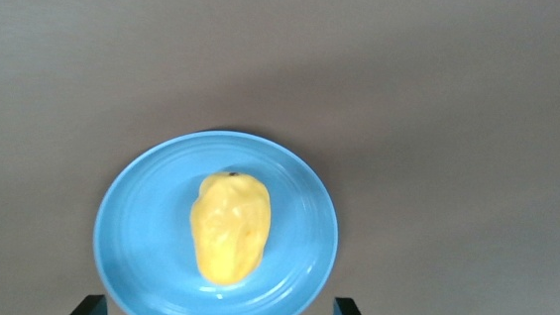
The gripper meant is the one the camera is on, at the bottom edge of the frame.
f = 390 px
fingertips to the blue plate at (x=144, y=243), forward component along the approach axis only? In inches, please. About 6.2 in.
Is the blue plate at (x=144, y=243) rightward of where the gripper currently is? No
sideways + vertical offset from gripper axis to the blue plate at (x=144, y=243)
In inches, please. Left: 3.0 in, down: 0.9 in.
